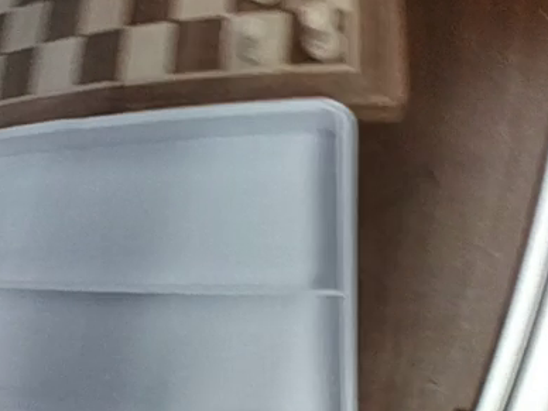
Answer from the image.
1. Please give distance of the point at x=27, y=191 from the point at x=473, y=76. Report lengths in inches.
Approx. 10.3 inches.
2. At what distance from the camera does the point at x=27, y=191 appear in inches?
Approx. 10.3 inches.
3. Please tell me the depth of the point at x=252, y=271 as seen from the camera. Report lengths in inches.
Approx. 9.3 inches.
4. Measure the straight-line distance from the point at x=228, y=394 to the point at x=500, y=174. Report lengths in inches.
Approx. 7.1 inches.
5. I'd like the distance from the camera to the point at x=180, y=382. Report lengths in inches.
Approx. 9.3 inches.
